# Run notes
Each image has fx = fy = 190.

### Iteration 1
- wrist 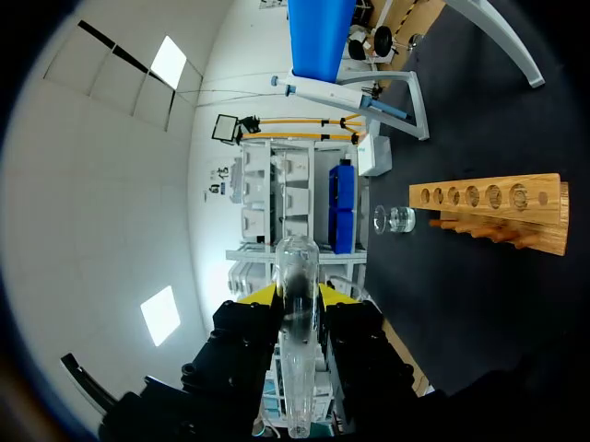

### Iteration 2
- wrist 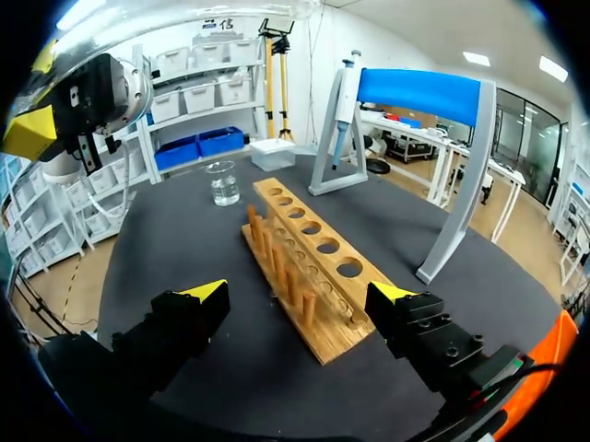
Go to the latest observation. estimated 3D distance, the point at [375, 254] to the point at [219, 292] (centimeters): 23
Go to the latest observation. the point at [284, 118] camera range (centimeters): 185

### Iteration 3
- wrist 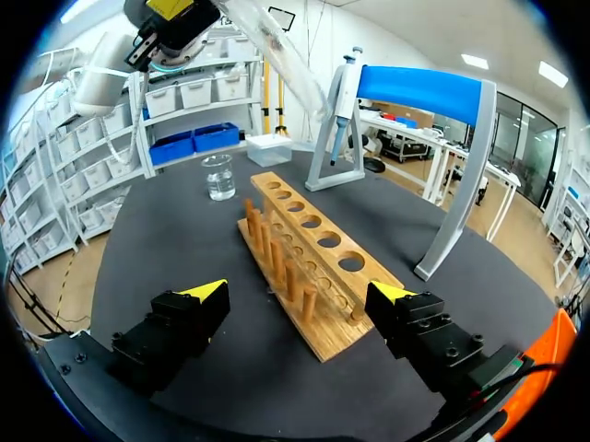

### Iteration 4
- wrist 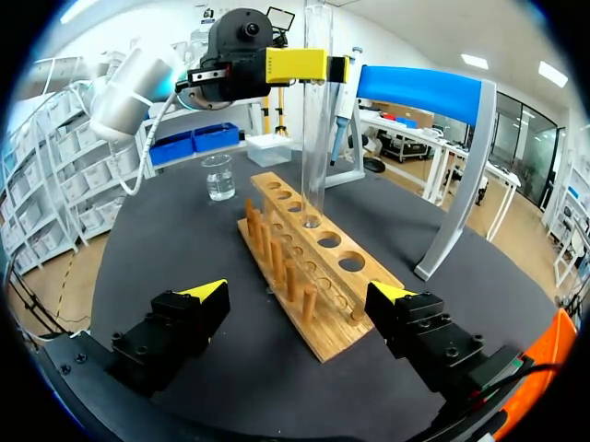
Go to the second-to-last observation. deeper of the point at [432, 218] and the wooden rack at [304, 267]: point at [432, 218]
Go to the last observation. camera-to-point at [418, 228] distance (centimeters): 30
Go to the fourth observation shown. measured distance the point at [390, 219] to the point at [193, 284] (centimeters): 34
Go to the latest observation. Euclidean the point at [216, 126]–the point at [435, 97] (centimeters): 219
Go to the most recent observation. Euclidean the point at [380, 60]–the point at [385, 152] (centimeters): 180
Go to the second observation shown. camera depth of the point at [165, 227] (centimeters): 34
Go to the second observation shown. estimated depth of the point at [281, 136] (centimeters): 196
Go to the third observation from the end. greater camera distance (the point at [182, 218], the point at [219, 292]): point at [182, 218]
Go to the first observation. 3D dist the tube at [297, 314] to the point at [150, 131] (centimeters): 235
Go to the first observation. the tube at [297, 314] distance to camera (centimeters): 14
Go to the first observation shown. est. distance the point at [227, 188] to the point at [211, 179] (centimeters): 27
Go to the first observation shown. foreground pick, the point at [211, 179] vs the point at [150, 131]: point at [150, 131]
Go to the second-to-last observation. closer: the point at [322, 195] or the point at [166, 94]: point at [322, 195]
